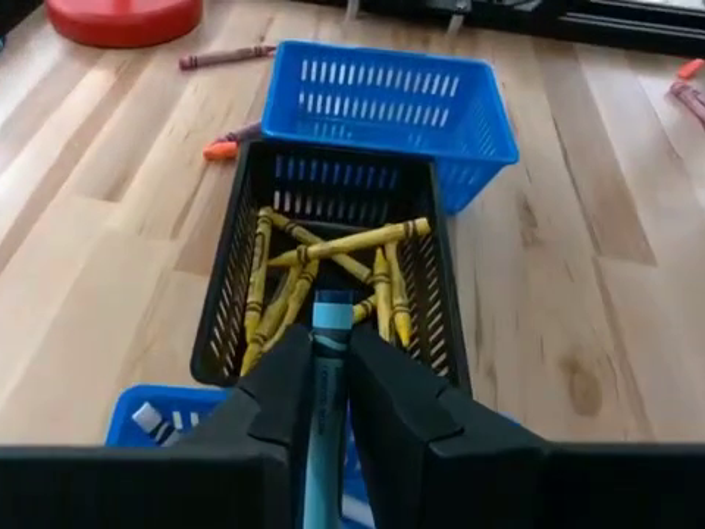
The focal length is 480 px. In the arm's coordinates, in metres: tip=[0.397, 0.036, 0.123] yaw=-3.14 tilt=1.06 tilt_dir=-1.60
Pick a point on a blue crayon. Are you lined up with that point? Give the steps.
Blue crayon: pixel (325, 388)
Going straight down, the gripper lands at: (331, 351)
Gap right in the picture ≈ -0.003 m
Gap up in the picture ≈ -0.013 m
Picture right, in the arm's axes = (cos(yaw), sin(yaw)) = (cos(-3.14), sin(-3.14)) = (-1.000, -0.002)
Picture up, in the arm's axes = (-sin(yaw), cos(yaw)) = (0.002, -1.000)
Move = gap right × picture right + gap up × picture up = -0.003 × (-1.000, -0.002) + (-0.013) × (0.002, -1.000) = (0.003, 0.013) m
Goal = tip + move = (0.397, 0.036) + (0.003, 0.013) = (0.400, 0.049) m
Length of the move = √(0.003² + 0.013²) = 0.013 m
Lined up (within 0.02 m)? 0.013 < 0.02, so yes
